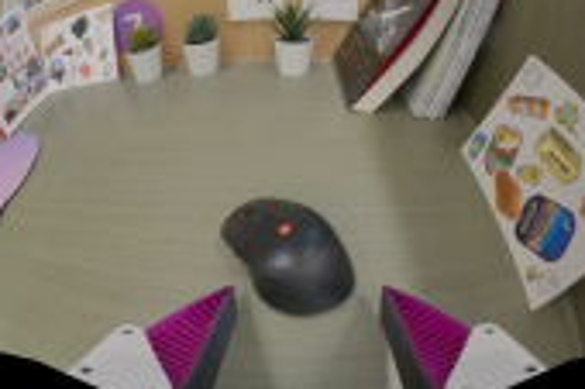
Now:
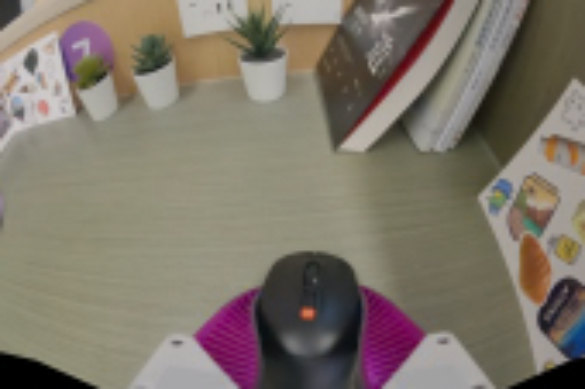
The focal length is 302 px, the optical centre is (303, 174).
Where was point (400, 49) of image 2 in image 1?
[401, 35]
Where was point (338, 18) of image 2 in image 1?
[355, 17]
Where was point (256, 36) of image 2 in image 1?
[290, 22]
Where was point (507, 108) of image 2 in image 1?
[485, 87]
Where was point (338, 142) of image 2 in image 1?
[351, 104]
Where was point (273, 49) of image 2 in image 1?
[302, 36]
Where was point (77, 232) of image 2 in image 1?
[127, 157]
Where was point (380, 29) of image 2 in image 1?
[387, 22]
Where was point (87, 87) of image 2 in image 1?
[137, 52]
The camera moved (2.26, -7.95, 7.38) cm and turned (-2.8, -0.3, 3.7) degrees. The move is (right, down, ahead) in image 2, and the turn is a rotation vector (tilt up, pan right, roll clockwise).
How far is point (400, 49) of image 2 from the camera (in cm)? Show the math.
Match in image 1: (401, 35)
Lens distortion: too large to triangulate
Depth by eye ≈ 22.4 cm
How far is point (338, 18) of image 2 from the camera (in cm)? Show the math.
Match in image 1: (355, 17)
Lens distortion: too large to triangulate
Depth by eye ≈ 35.4 cm
